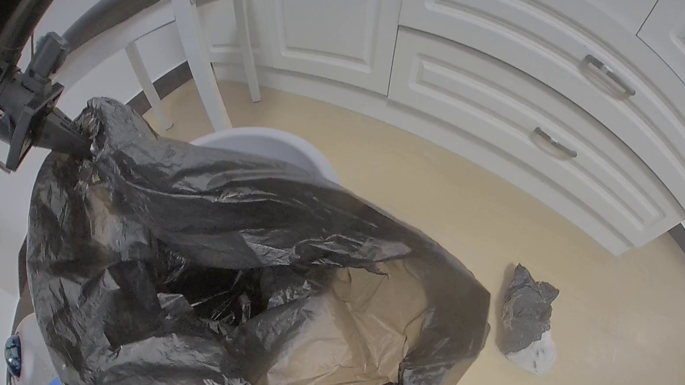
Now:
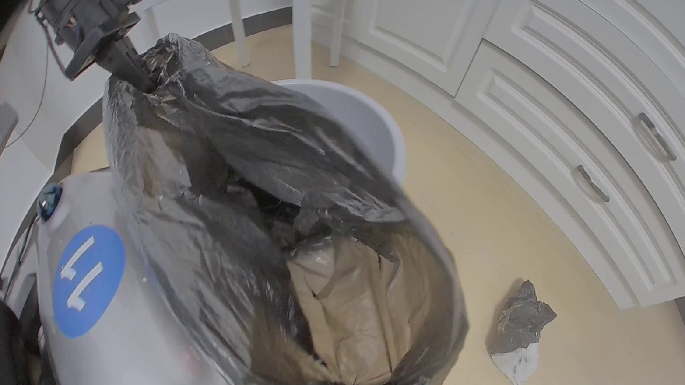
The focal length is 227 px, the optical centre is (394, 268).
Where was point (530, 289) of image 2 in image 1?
[525, 273]
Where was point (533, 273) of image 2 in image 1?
[521, 253]
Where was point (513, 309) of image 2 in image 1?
[515, 302]
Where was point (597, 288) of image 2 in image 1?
[588, 244]
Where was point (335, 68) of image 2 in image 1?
[259, 102]
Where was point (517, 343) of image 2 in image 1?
[529, 337]
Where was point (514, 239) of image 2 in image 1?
[493, 225]
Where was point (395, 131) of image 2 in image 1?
[323, 166]
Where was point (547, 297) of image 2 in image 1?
[543, 274]
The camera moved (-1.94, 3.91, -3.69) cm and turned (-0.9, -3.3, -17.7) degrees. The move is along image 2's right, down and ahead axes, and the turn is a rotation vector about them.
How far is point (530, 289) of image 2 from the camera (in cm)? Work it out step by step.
Same point in image 1: (525, 273)
Lens distortion: too large to triangulate
Estimated depth ≈ 41.4 cm
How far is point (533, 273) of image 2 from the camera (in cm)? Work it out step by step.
Same point in image 1: (521, 253)
Lens distortion: too large to triangulate
Estimated depth ≈ 48.4 cm
